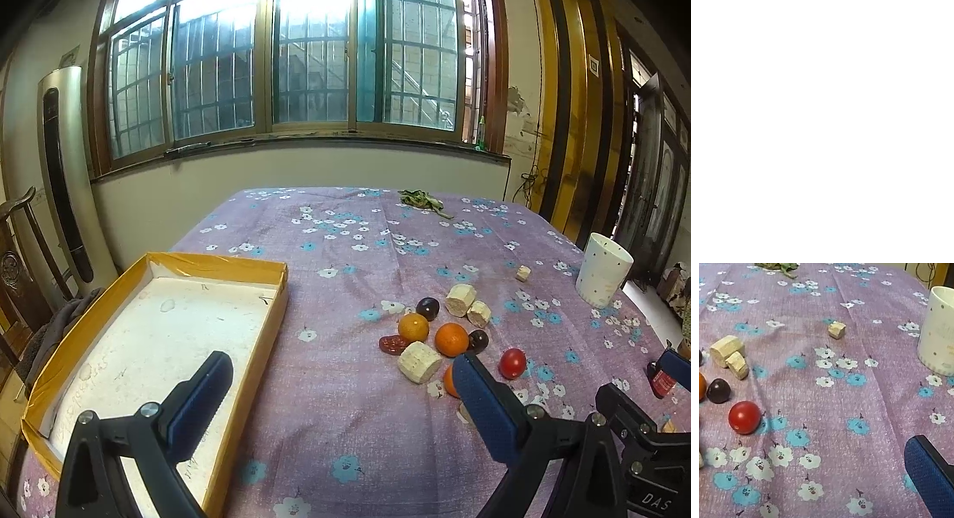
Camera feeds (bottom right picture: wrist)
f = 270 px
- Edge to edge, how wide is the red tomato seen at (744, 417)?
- 31 mm
